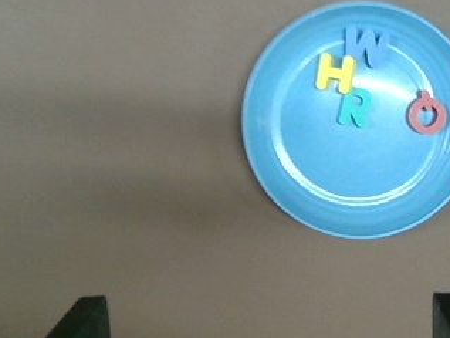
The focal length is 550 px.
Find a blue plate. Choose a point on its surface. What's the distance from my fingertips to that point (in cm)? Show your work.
Where the fingertips would meet: at (272, 301), depth ≈ 16.4 cm
Blue plate: at (364, 120), depth ≈ 47.3 cm
Ahead = object depth − fingertip depth = 47.3 − 16.4 = 30.9 cm
Right of the fingertips ≈ 5.9 cm
Down from the fingertips ≈ -4.4 cm
Distance = √(ahead² + right² + down²) = √(30.9² + 5.9² + (-4.4)²) = 31.8 cm
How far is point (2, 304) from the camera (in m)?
0.479
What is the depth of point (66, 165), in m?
0.476
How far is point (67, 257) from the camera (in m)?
0.478
